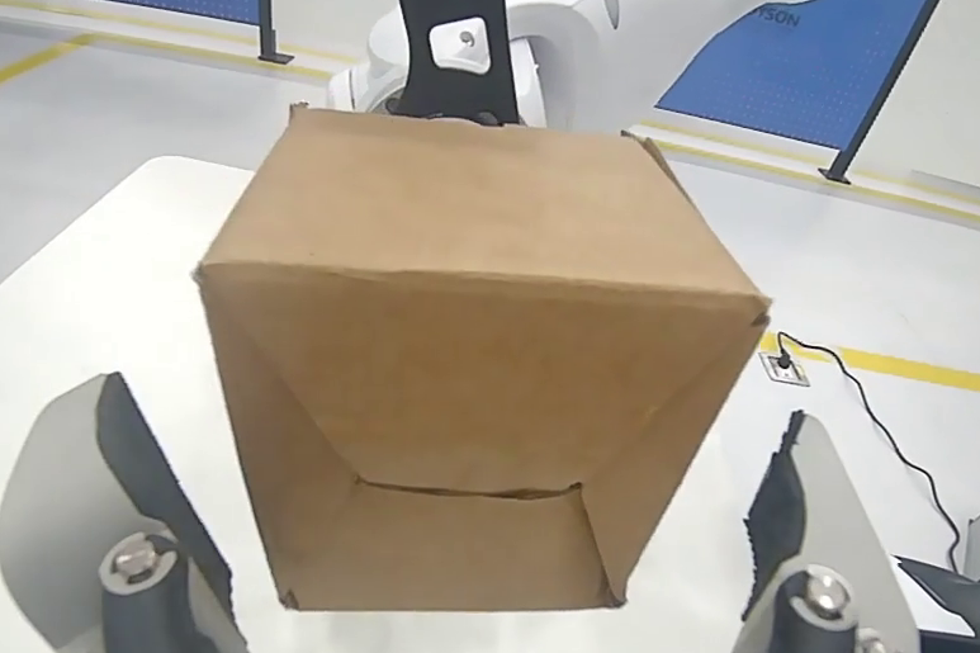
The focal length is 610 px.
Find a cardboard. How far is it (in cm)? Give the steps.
Pixel: (481, 348)
Endpoints: (215, 351), (727, 395)
Span in the image = √((727 - 215)² + (395 - 351)²) = 514 px
True span ≈ 8.6 cm
Depth = focal length · true span / span in the image = 610 · 8.6 / 514 = 10.2 cm
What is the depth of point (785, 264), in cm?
223.8
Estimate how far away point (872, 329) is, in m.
1.997
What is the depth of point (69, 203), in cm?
167.7
